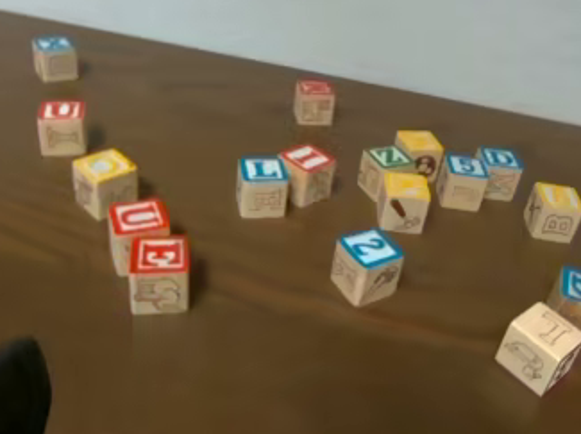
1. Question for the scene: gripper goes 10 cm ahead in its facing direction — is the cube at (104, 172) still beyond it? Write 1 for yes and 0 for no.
1
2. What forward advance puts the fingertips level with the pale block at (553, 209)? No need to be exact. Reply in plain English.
Roughly 29 cm ahead of the tips.
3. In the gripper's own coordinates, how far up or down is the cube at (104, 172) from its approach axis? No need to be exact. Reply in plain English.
The up/down move of the end effector in its own frame that lines it up with the cube at (104, 172) is 8 cm down.
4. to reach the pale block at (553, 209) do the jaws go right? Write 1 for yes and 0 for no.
1
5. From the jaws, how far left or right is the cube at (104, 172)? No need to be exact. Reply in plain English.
Roughly 15 cm to the left for the cube at (104, 172).
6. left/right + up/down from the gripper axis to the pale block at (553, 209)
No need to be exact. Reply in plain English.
The sideways and vertical offset from the gripper's axis to the pale block at (553, 209) is 15 cm to the right and 12 cm down.
